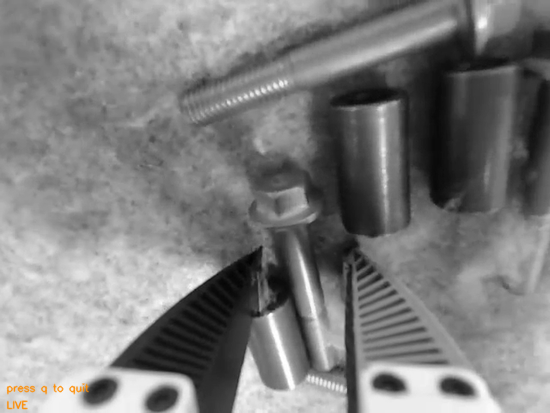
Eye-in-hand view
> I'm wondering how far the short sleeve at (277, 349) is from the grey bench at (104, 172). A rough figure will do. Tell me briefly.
I get 71 mm.
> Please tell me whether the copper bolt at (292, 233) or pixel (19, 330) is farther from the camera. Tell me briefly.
Pixel (19, 330) is further.
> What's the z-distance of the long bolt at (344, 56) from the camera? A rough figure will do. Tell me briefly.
I'd say 83 mm.
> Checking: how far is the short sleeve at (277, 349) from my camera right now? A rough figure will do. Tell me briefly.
Approximately 117 mm.
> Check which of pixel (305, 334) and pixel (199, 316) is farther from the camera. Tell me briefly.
The more distant is pixel (305, 334).
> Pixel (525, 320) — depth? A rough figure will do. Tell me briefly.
It's 121 mm away.
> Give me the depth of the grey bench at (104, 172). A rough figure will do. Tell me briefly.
I'd estimate 105 mm.
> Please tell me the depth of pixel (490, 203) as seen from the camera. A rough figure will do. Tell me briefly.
Depth: 93 mm.
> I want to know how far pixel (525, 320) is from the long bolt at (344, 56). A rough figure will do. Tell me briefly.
They're about 100 mm apart.
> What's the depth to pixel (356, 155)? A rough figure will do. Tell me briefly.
Around 91 mm.
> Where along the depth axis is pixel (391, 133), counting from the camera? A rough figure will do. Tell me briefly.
Close to 88 mm.
